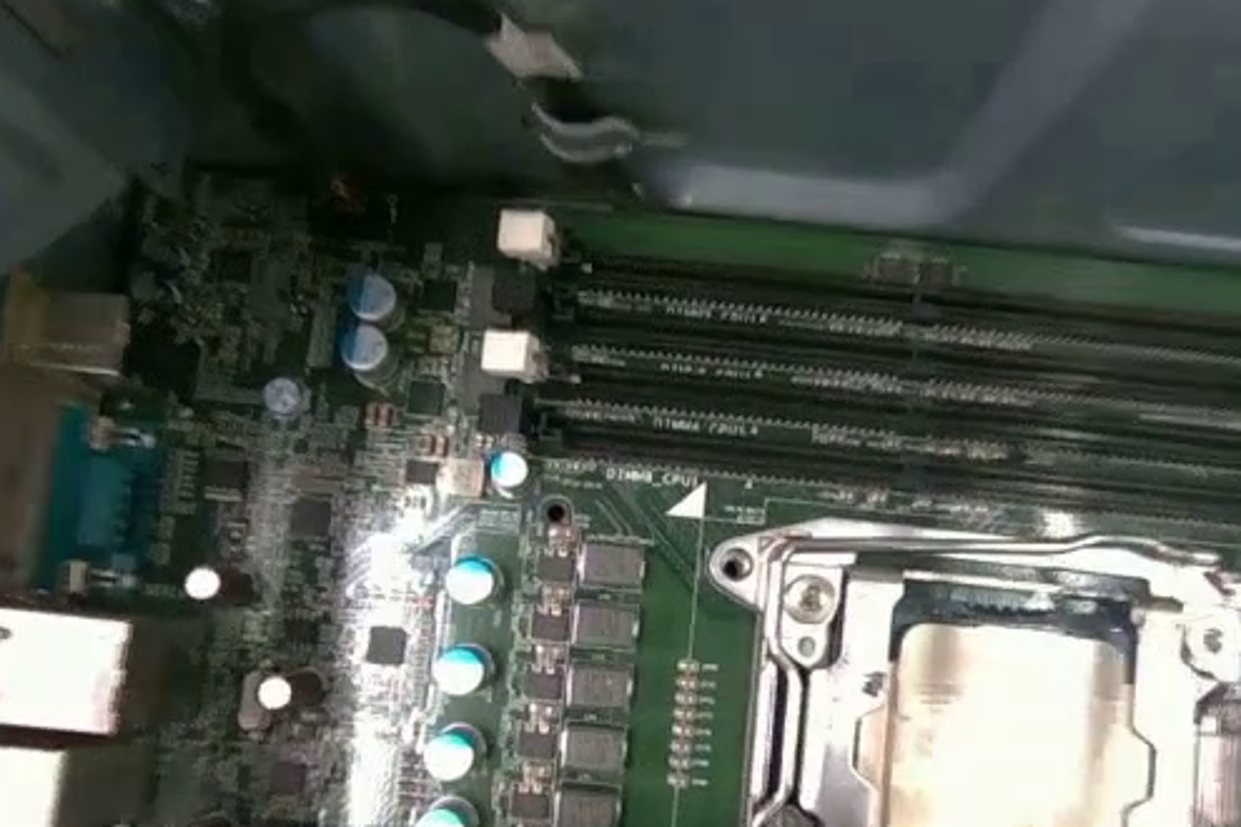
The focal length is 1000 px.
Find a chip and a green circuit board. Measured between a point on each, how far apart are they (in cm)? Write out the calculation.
Chip: at (610, 565), depth ≈ 16.9 cm
Green circuit board: at (359, 497), depth ≈ 17.7 cm
Offset in the image plane ≈ 4.7 cm
Depth offset = 17.7 − 16.9 = 0.8 cm
Distance = √(offset in the image plane² + depth offset²) = √(4.7² + 0.8²) = 4.8 cm
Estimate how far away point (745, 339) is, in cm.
17.9
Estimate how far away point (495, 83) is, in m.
0.149
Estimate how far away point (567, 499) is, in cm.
17.7
